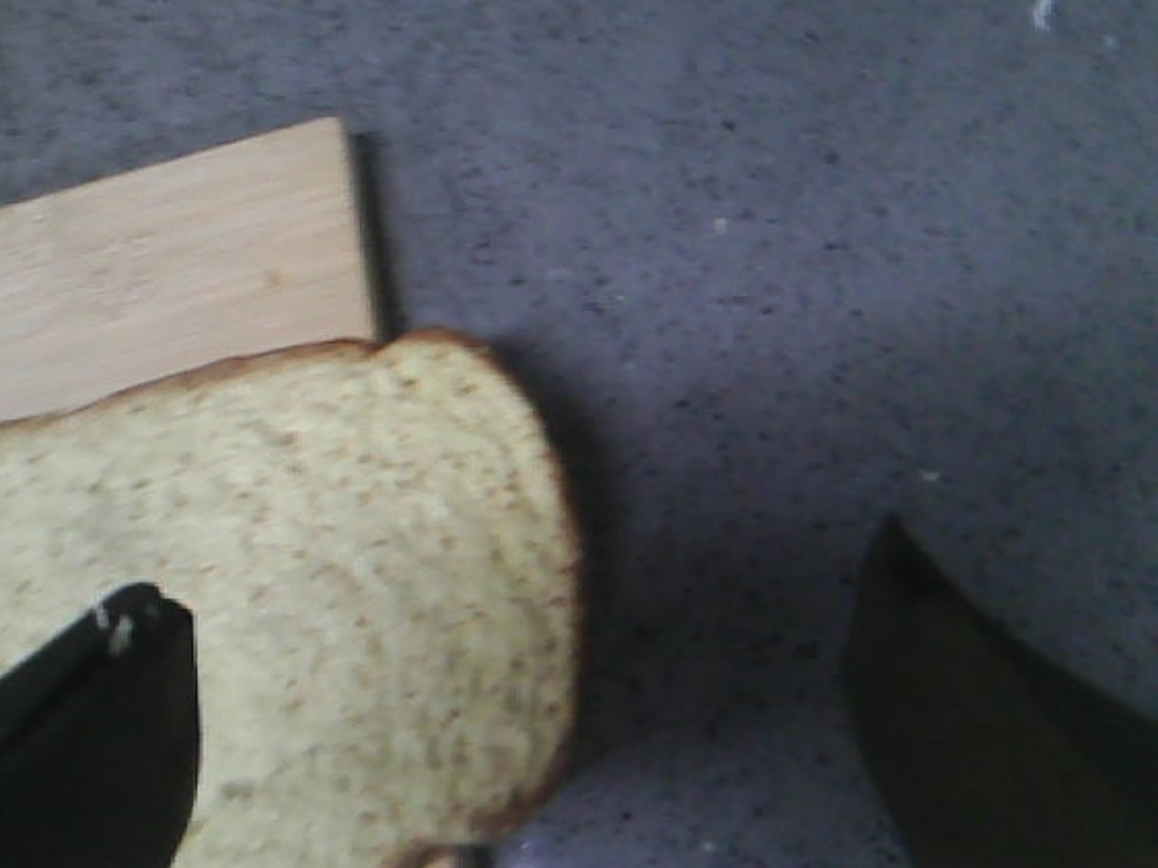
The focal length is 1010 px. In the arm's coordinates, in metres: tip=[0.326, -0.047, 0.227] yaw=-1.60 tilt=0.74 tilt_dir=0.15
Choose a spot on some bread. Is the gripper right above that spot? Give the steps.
Bread: pixel (350, 509)
Where the gripper would land: (608, 703)
Error right in the picture ≈ -0.048 m
Error up in the picture ≈ 0.039 m
Picture right, in the arm's axes = (cos(yaw), sin(yaw)) = (cos(-1.60), sin(-1.60)) = (-0.029, -1.000)
Picture up, in the arm's axes = (-sin(yaw), cos(yaw)) = (1.000, -0.029)
Move = error right × picture right + error up × picture up = -0.048 × (-0.029, -1.000) + 0.039 × (1.000, -0.029) = (0.040, 0.047) m
New position = tip + move = (0.326, -0.047) + (0.040, 0.047) = (0.366, 0.000) m
Distance to move = √(0.040² + 0.047²) = 0.062 m
Lined up (within 0.02 m)? 0.062 ≥ 0.02, so no
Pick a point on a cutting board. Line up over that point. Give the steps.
Cutting board: pixel (58, 301)
Where the gripper would land: (608, 703)
Error right in the picture ≈ -0.131 m
Error up in the picture ≈ 0.100 m
Picture right, in the arm's axes = (cos(yaw), sin(yaw)) = (cos(-1.60), sin(-1.60)) = (-0.029, -1.000)
Picture up, in the arm's axes = (-sin(yaw), cos(yaw)) = (1.000, -0.029)
Move = error right × picture right + error up × picture up = -0.131 × (-0.029, -1.000) + 0.100 × (1.000, -0.029) = (0.104, 0.128) m
New position = tip + move = (0.326, -0.047) + (0.104, 0.128) = (0.430, 0.081) m
Distance to move = √(0.104² + 0.128²) = 0.165 m
Lined up before the move (within 0.02 m)? 0.165 ≥ 0.02, so no
